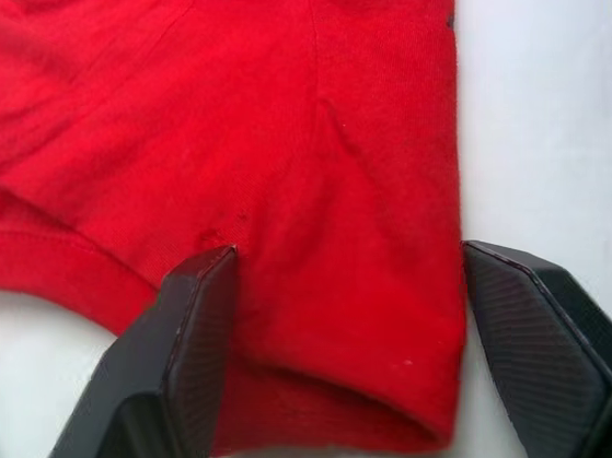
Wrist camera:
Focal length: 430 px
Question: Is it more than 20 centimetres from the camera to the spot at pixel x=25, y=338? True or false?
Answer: False

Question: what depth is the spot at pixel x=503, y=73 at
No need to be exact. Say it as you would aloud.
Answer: Twelve centimetres

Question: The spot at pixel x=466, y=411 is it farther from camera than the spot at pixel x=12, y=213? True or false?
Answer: False

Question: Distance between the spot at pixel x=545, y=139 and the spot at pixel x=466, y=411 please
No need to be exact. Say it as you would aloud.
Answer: Seven centimetres

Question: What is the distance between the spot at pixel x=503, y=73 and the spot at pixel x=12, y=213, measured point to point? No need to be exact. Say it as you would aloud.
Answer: Fourteen centimetres

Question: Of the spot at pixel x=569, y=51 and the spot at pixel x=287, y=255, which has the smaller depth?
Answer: The spot at pixel x=287, y=255

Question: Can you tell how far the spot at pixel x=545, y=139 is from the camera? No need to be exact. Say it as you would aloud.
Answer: Eleven centimetres

